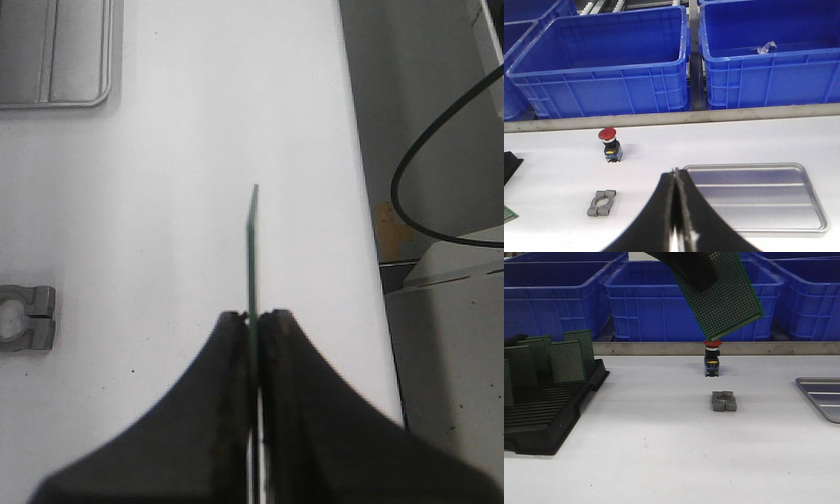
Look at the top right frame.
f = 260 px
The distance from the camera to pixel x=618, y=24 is 82 centimeters.
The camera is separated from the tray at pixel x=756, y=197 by 46 centimeters.
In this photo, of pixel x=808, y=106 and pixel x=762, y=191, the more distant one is pixel x=808, y=106.
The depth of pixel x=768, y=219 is 43 centimeters.
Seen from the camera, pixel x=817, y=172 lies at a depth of 50 centimeters.
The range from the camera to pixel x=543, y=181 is 56 centimeters.
